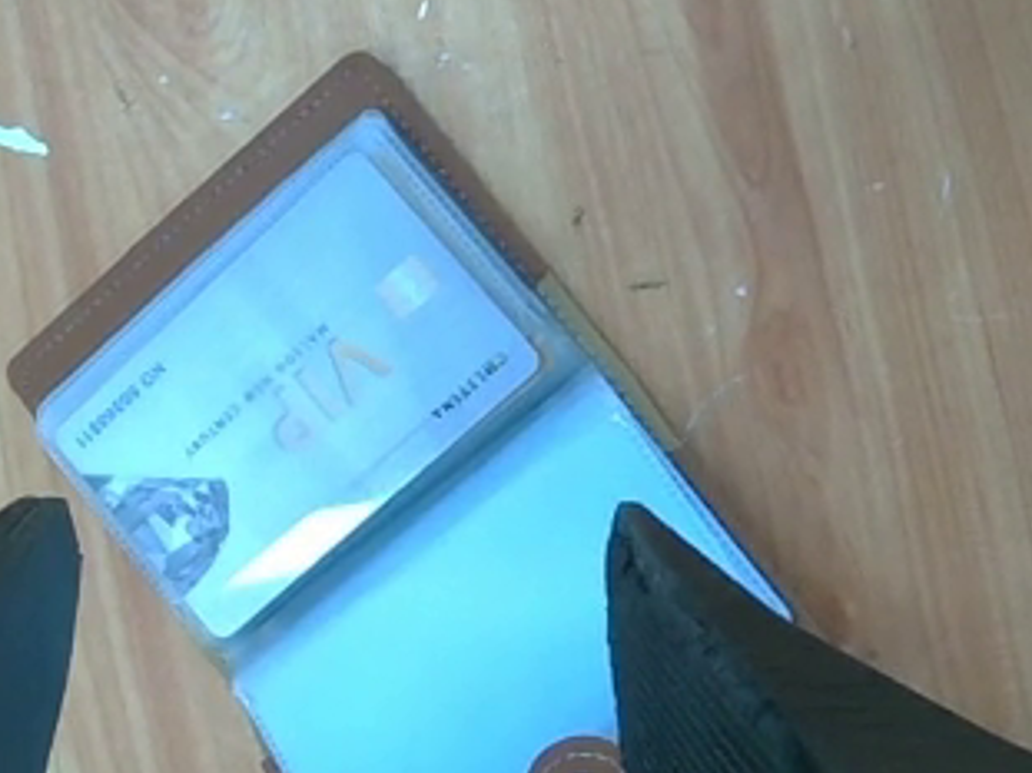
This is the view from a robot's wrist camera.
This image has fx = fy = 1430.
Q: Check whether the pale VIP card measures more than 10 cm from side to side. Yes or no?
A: no
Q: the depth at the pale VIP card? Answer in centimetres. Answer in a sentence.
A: As far as I can tell, the pale VIP card is 27.2 cm from the camera.
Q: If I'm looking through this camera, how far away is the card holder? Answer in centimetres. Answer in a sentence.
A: The card holder sits 26.9 cm from the camera.
